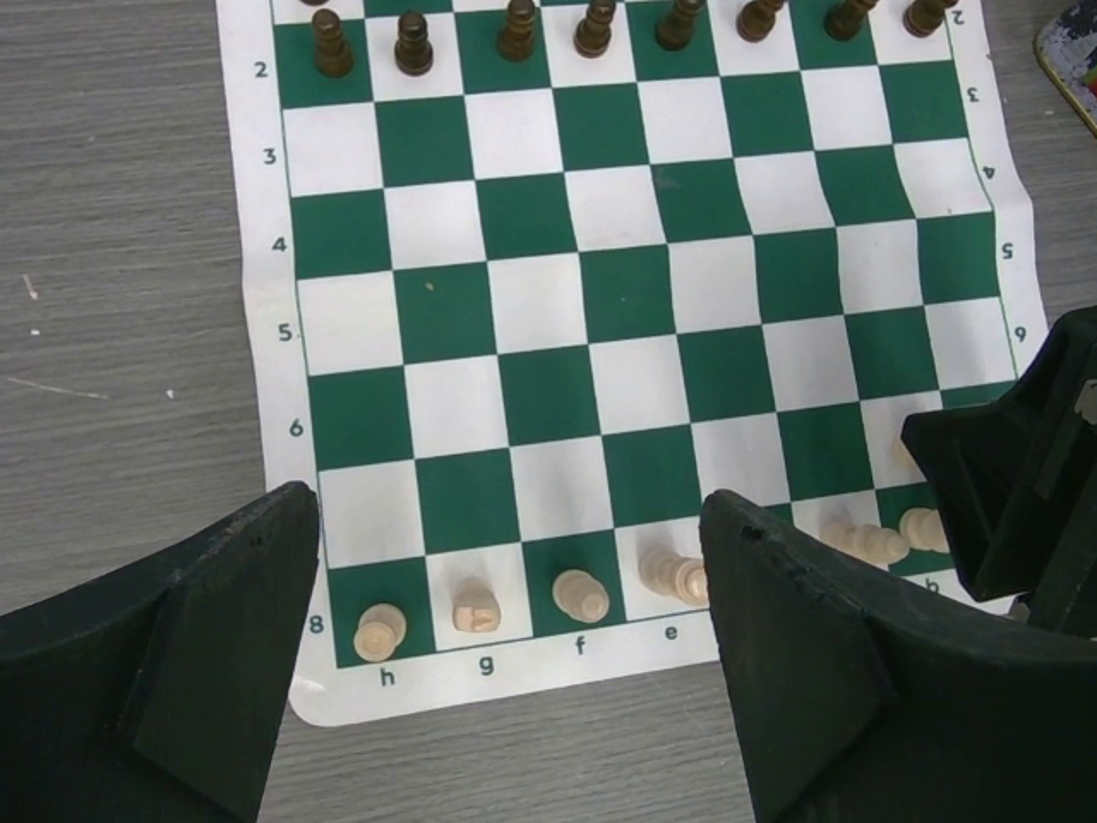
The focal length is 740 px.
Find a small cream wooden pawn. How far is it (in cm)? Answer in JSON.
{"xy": [576, 592], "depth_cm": 25.8}
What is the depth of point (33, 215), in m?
0.283
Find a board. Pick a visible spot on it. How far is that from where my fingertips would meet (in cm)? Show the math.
Where the fingertips would meet: pixel (506, 505), depth ≈ 14.9 cm
Board: pixel (628, 270), depth ≈ 30.2 cm
Ahead = object depth − fingertip depth = 30.2 − 14.9 = 15.3 cm
Right of the fingertips ≈ 4.7 cm
Down from the fingertips ≈ -7.7 cm
Total distance = √(ahead² + right² + down²) = √(15.3² + 4.7² + (-7.7)²) = 17.8 cm
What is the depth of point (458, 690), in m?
0.278
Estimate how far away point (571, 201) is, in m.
0.303
